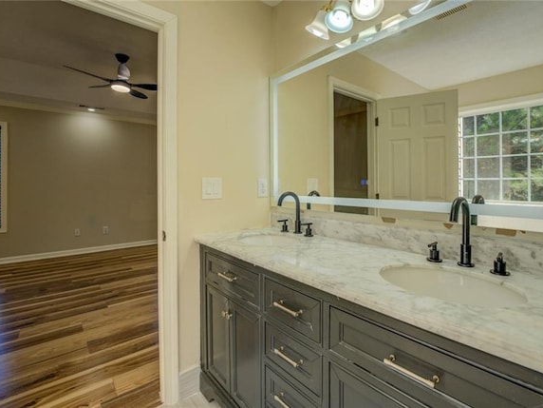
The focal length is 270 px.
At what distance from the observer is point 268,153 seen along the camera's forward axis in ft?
6.48

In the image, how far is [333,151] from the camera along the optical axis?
1.71 meters

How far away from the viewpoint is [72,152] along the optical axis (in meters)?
4.70

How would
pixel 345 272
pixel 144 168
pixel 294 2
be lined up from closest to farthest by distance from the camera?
pixel 345 272 → pixel 294 2 → pixel 144 168

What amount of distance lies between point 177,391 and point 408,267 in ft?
4.65

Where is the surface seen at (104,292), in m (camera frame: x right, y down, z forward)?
(-1.94, 1.02, 3.10)

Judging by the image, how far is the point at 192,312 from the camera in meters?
1.62

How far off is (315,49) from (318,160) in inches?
26.5

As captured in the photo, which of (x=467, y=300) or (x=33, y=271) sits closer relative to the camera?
(x=467, y=300)

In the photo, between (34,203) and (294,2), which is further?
(34,203)

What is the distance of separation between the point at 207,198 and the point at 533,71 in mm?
1531

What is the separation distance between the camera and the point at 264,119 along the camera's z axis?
1942mm

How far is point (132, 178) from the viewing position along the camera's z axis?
5.43 metres

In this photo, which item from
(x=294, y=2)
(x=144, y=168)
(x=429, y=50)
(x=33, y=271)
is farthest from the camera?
(x=144, y=168)

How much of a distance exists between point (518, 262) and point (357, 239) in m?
0.64

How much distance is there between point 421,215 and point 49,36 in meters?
3.71

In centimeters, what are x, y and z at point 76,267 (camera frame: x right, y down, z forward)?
(-296, 96, 403)

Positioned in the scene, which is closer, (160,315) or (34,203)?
(160,315)

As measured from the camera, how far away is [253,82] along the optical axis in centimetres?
188

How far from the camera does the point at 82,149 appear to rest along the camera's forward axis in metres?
4.80

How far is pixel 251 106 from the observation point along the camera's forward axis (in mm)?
1869

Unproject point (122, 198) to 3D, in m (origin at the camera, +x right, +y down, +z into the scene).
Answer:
(-2.97, -0.12, 5.34)

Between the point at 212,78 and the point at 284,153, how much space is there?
678 mm
